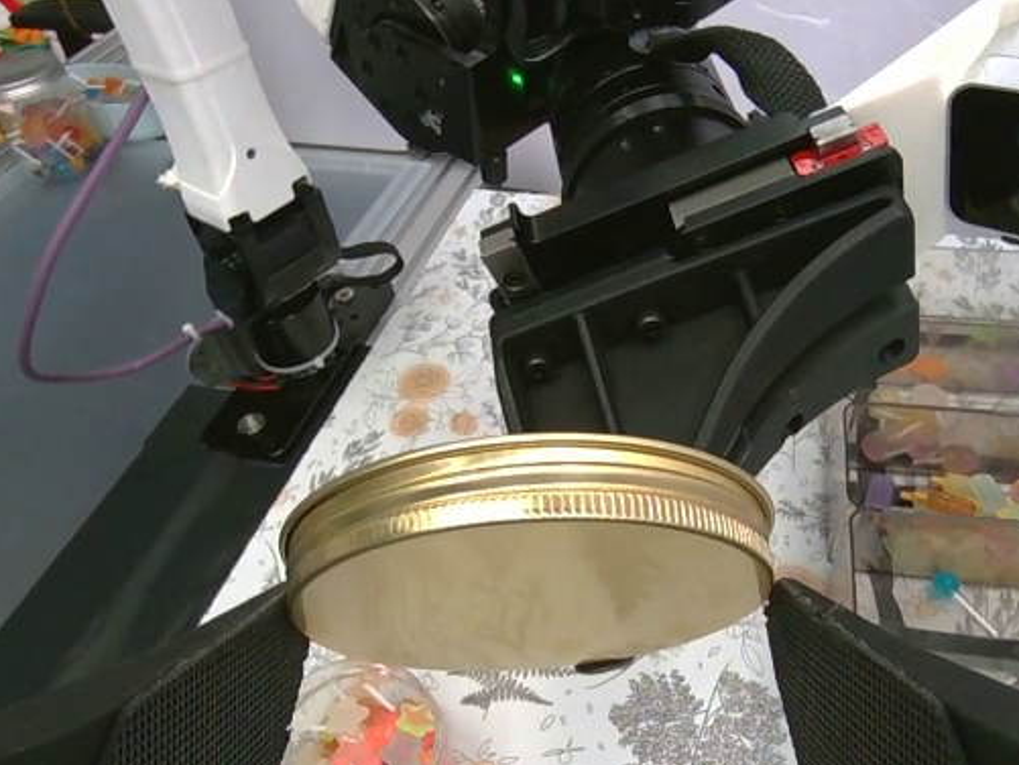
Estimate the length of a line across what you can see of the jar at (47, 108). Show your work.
Physical span ≈ 9.1 cm
Endpoints: (7, 136), (81, 85)
Span in pixels = sqrt((81 - 7)^2 + (136 - 85)^2) = 90 px
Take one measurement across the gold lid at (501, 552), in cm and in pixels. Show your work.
Physical span ≈ 7.4 cm
Endpoints: (286, 565), (768, 537)
Span in pixels = sqrt((768 - 286)^2 + (565 - 537)^2) = 483 px
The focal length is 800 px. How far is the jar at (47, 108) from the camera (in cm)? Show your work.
Distance = focal length * physical span / span in pixels = 800 * 9.1 / 90 = 80.9 cm
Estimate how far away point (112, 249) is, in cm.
74.4
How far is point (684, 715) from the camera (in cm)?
41.6
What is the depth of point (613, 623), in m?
0.13
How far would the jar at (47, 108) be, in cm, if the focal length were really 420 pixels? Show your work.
Distance = focal length * physical span / span in pixels = 420 * 9.1 / 90 = 42.5 cm
